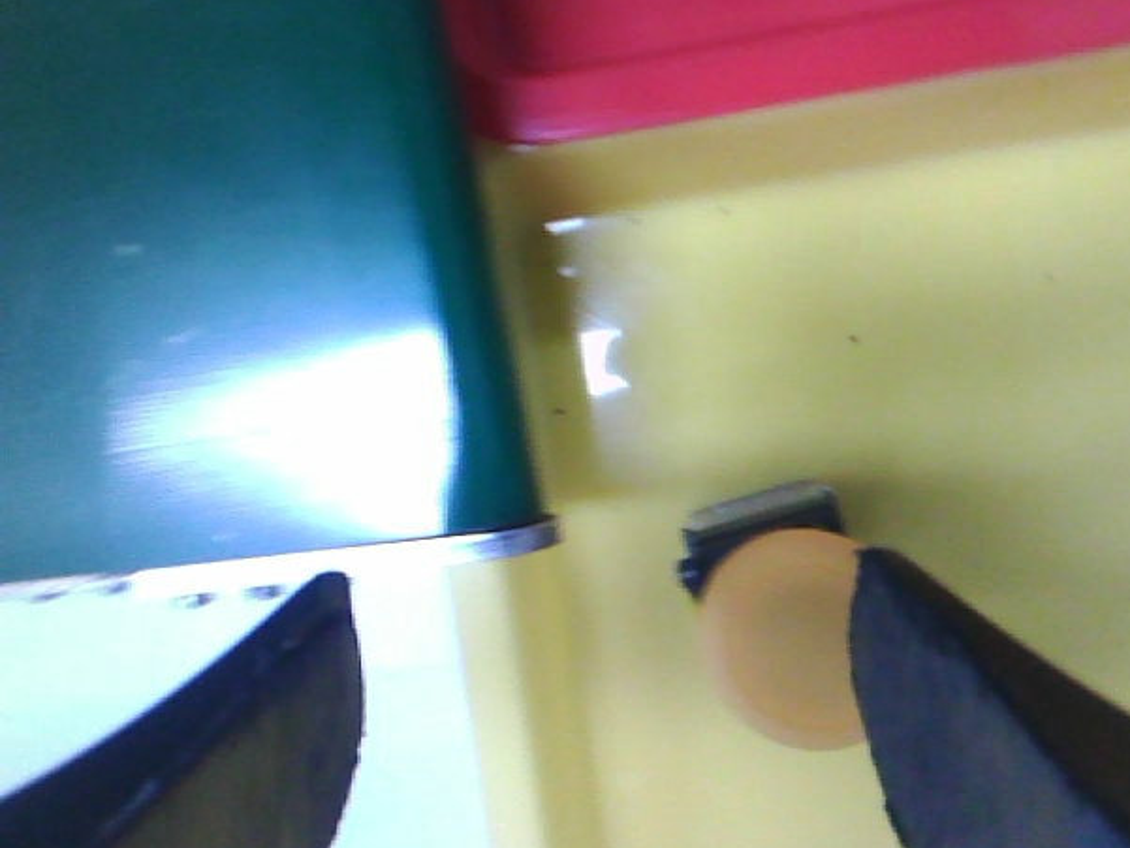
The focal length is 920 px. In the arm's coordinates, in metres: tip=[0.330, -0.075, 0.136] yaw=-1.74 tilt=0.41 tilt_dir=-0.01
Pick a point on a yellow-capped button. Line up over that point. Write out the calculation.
Yellow-capped button: at (790, 634)
Where the gripper would land: (650, 524)
Gap right in the picture ≈ 0.026 m
Gap up in the picture ≈ -0.010 m
Picture right, in the arm's axes = (cos(yaw), sin(yaw)) = (cos(-1.74), sin(-1.74)) = (-0.168, -0.986)
Picture up, in the arm's axes = (-sin(yaw), cos(yaw)) = (0.986, -0.168)
Move = gap right * picture right + gap up * picture up = 0.026 * (-0.168, -0.986) + (-0.010) * (0.986, -0.168) = (-0.014, -0.024) m
New position = tip + move = (0.330, -0.075) + (-0.014, -0.024) = (0.316, -0.099) m
Distance to move = sqrt((-0.014)^2 + (-0.024)^2) = 0.028 m
Lined up before moving (within 0.02 m)? 0.028 >= 0.02, so no
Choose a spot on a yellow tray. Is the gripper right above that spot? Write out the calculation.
Yellow tray: at (941, 328)
Where the gripper would land: (650, 524)
Gap right in the picture ≈ 0.074 m
Gap up in the picture ≈ 0.048 m
Picture right, in the arm's axes = (cos(yaw), sin(yaw)) = (cos(-1.74), sin(-1.74)) = (-0.168, -0.986)
Picture up, in the arm's axes = (-sin(yaw), cos(yaw)) = (0.986, -0.168)
Move = gap right * picture right + gap up * picture up = 0.074 * (-0.168, -0.986) + 0.048 * (0.986, -0.168) = (0.035, -0.081) m
New position = tip + move = (0.330, -0.075) + (0.035, -0.081) = (0.365, -0.156) m
Distance to move = sqrt(0.035^2 + (-0.081)^2) = 0.088 m
Lined up (within 0.02 m)? 0.088 >= 0.02, so no
